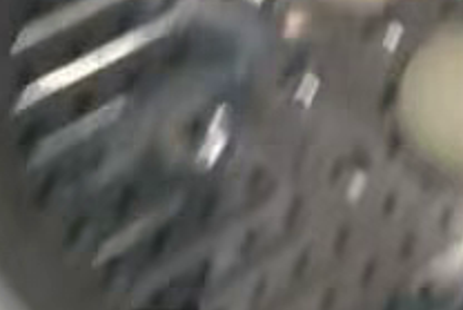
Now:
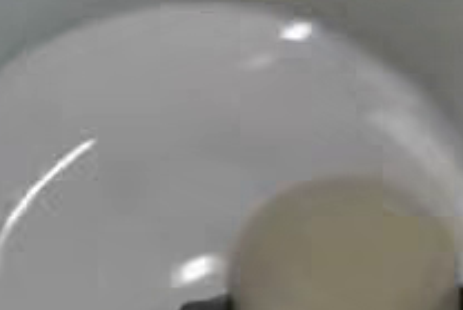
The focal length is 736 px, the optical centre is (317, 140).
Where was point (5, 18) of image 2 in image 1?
out of view
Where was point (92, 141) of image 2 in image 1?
out of view
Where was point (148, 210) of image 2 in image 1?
out of view
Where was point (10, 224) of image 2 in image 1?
out of view
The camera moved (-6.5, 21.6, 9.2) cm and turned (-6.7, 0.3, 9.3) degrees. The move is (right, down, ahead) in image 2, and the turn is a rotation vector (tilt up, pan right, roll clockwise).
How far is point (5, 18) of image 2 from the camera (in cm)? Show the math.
In image 1: out of view, so can't triangulate
Estimated depth ≈ 35.0 cm
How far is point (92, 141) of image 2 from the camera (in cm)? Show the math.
In image 1: out of view, so can't triangulate
Estimated depth ≈ 35.2 cm
